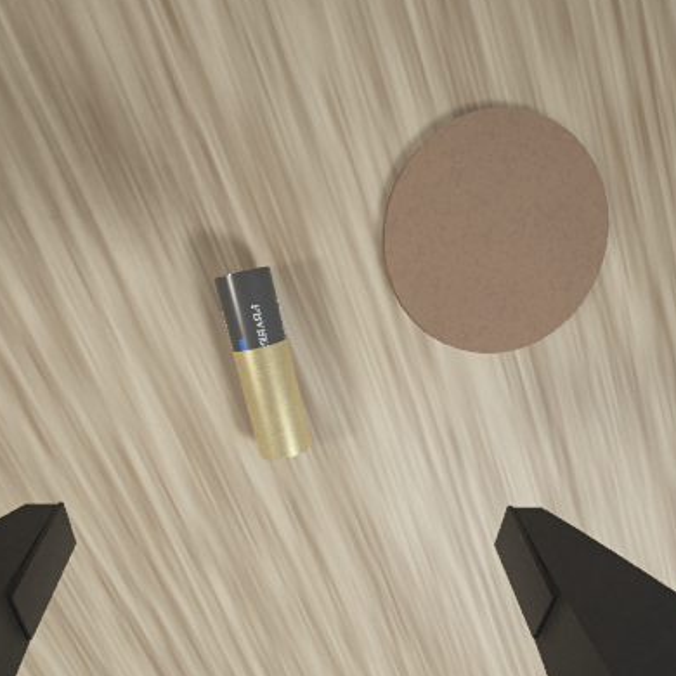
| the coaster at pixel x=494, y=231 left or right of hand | right |
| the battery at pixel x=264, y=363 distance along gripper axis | 8.5 cm |
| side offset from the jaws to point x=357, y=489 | right 2.7 cm |
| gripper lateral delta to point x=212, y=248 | left 3.0 cm |
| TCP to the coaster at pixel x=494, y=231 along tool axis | 12.5 cm |
